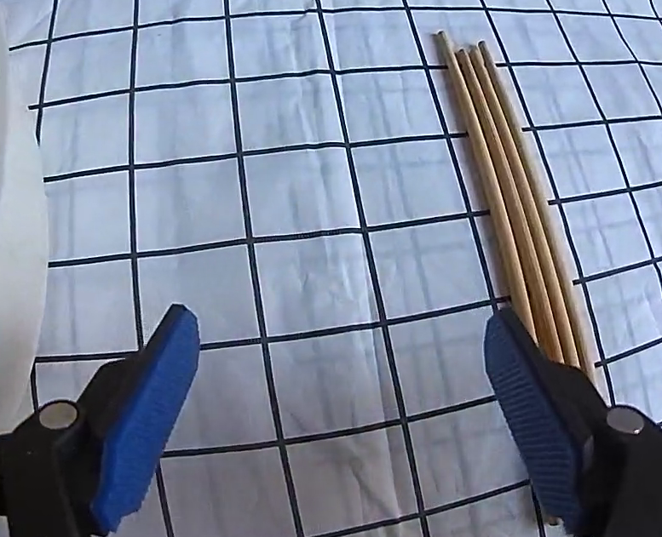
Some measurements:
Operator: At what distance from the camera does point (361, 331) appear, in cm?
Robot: approximately 20cm
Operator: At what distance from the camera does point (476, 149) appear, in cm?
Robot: approximately 23cm
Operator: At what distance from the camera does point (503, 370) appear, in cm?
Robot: approximately 11cm
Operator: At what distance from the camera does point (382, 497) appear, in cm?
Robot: approximately 19cm
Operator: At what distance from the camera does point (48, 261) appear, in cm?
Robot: approximately 19cm
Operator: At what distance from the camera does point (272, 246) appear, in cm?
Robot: approximately 21cm
